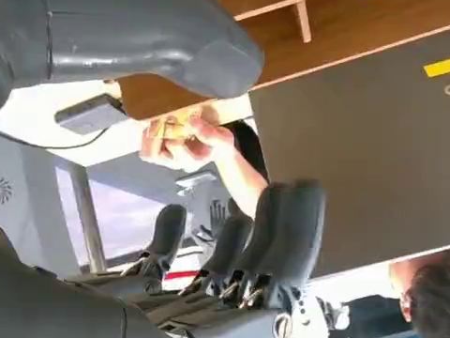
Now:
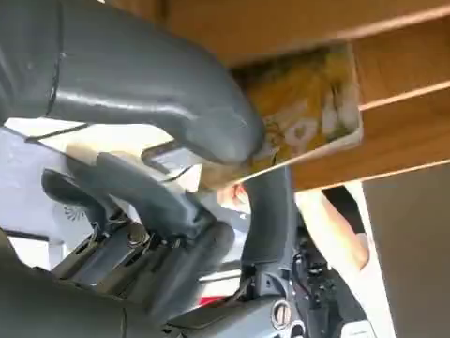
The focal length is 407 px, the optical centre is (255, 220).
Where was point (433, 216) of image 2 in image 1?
[315, 144]
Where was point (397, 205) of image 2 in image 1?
[286, 138]
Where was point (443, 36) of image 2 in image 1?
out of view
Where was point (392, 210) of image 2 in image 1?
[282, 143]
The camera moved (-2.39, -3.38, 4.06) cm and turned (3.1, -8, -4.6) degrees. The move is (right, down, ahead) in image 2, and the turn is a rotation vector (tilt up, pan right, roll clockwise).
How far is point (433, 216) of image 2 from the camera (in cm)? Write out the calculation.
In image 1: (315, 144)
Lens distortion: small
With the camera's turn undone = (315, 144) rotated by (-3.1, 8, 4.6) degrees = (379, 172)
Parallax in x = 379 - 433 = -54 px
Pixels from centre = 379 - 255 = 124 px
Depth = (focal length * move right - pixels from centre * move ahead) / parallax = (407 * (-2.39) - 124 * 4.06) / (-54) = (-972.73 - 503.44) / (-54) = -1476.17 / (-54) = 27.3 cm
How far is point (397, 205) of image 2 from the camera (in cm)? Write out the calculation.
In image 1: (286, 138)
Lens distortion: small
With the camera's turn undone = (286, 138) rotated by (-3.1, 8, 4.6) degrees = (349, 164)
Parallax in x = 349 - 397 = -48 px
Pixels from centre = 349 - 255 = 94 px
Depth = (focal length * move right - pixels from centre * move ahead) / parallax = (407 * (-2.39) - 94 * 4.06) / (-48) = (-972.73 - 381.64) / (-48) = -1354.37 / (-48) = 28.2 cm
